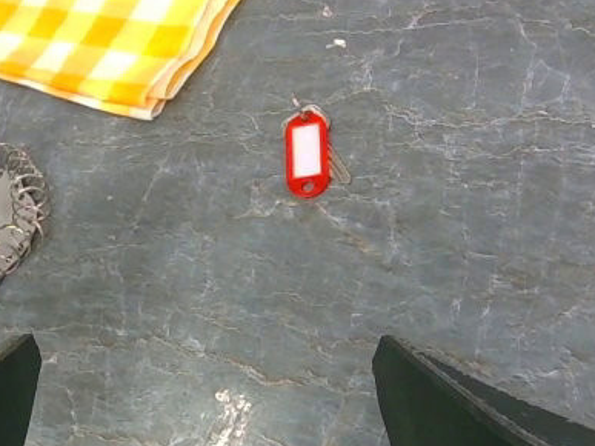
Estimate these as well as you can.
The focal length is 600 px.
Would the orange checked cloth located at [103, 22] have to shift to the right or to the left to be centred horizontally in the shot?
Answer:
Right
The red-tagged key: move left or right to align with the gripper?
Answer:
Left
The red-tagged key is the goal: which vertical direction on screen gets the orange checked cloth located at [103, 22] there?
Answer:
Down
